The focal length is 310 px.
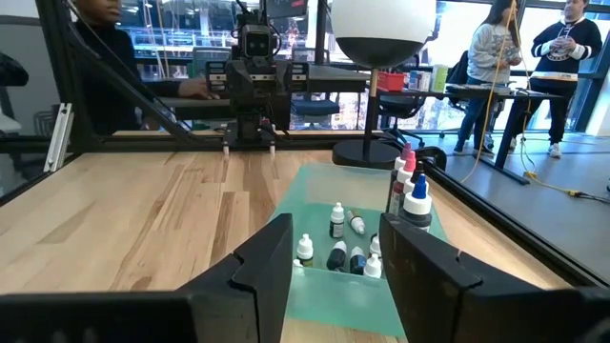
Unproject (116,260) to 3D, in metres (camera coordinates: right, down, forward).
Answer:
(-0.224, 0.104, 0.358)

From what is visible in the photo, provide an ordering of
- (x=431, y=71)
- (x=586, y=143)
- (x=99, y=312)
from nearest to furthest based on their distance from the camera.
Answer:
(x=99, y=312), (x=431, y=71), (x=586, y=143)

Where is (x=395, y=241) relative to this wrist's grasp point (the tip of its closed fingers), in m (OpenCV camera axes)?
(0.014, 0.002, -0.021)

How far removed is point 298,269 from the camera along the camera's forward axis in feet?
0.865

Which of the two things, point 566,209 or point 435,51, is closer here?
point 566,209

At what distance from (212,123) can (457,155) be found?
10.729 feet

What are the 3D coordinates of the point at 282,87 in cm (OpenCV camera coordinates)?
(-4.4, -14.5, 52.8)

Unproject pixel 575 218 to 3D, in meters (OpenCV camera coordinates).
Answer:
(2.044, 0.361, 2.336)

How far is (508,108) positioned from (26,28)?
435.5cm

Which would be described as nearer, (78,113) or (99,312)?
(99,312)

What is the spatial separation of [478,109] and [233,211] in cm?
342.1

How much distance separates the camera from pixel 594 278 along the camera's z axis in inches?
13.47

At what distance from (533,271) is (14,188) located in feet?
2.496

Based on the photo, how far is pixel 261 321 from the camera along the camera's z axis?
65 millimetres

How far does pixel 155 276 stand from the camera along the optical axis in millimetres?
337

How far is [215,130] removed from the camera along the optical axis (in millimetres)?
856

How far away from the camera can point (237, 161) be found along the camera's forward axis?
2.212 ft

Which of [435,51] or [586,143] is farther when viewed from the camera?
[586,143]

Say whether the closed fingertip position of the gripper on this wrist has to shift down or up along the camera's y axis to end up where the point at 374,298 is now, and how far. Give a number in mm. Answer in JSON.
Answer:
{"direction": "down", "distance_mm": 89}

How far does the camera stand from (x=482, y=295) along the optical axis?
0.054 m

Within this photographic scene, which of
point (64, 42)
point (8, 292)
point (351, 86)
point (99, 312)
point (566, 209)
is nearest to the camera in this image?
point (99, 312)

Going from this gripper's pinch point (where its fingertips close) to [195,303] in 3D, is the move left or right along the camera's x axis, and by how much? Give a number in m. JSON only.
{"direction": "left", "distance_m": 0.024}

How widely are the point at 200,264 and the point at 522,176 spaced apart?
352.4 cm

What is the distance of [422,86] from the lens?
2.930m

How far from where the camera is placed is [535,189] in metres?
2.827

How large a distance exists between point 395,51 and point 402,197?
0.335m

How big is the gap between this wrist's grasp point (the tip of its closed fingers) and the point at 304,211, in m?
0.376
